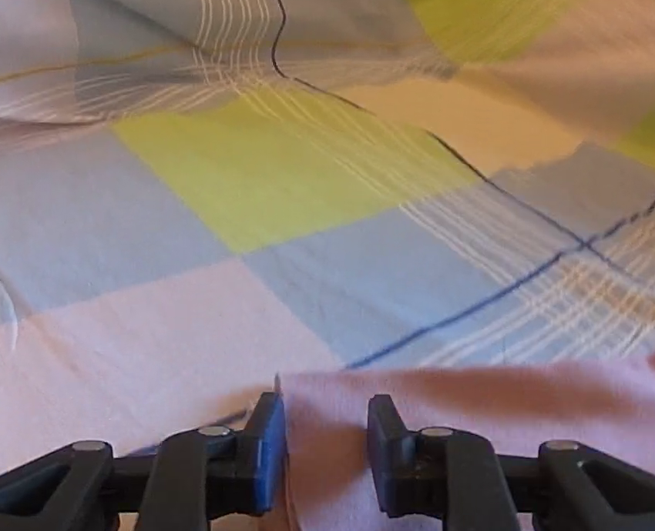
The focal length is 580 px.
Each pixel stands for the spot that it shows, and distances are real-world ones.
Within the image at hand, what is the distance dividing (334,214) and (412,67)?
0.861ft

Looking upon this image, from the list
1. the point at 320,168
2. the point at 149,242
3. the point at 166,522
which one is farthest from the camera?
the point at 320,168

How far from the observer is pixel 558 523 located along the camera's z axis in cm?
7.7

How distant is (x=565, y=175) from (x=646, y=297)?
0.123 m

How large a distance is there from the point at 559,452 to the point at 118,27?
0.331 meters

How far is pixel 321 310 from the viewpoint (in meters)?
0.224

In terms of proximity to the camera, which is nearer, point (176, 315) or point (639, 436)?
point (639, 436)

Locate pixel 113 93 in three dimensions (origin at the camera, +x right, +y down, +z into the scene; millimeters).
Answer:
(-134, -108, 332)

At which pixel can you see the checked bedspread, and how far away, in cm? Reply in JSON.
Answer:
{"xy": [186, 177], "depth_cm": 28.4}

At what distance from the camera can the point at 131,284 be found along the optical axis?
21.7 centimetres

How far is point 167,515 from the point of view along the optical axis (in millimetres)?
71

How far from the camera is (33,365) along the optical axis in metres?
0.175

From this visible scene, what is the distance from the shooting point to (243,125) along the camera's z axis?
33.9 centimetres

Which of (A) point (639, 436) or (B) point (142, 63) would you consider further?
(B) point (142, 63)

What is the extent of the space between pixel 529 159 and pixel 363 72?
0.161m

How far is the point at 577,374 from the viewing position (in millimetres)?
181

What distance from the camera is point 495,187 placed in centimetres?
32.9

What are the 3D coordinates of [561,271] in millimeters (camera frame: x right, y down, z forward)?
(117, 3, 272)
